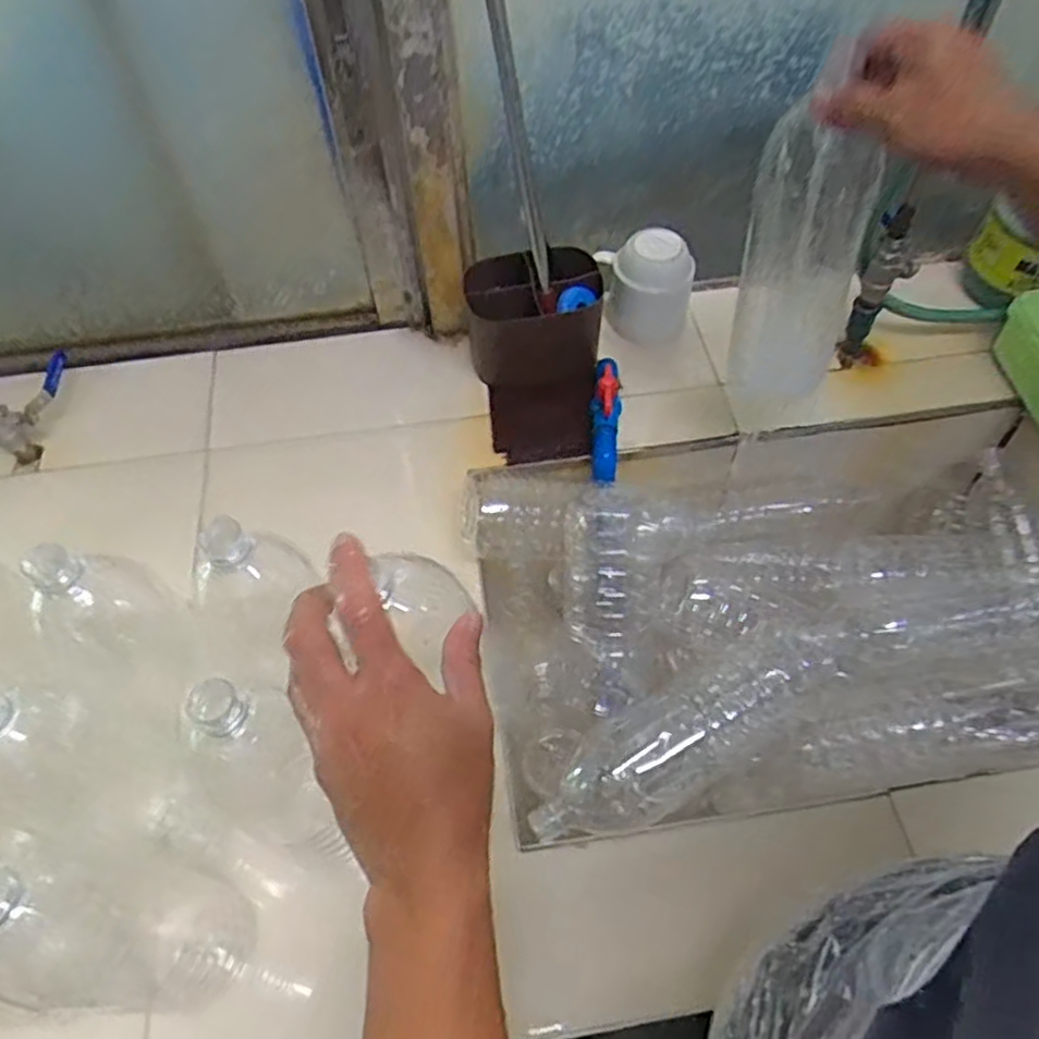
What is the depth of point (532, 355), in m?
0.823
